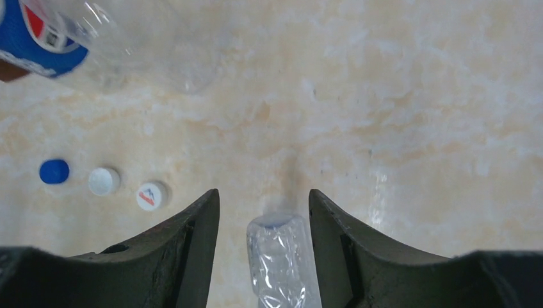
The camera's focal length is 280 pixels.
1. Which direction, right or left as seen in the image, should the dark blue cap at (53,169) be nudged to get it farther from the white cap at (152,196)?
left
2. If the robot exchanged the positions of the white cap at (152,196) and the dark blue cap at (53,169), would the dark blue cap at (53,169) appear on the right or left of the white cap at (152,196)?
right
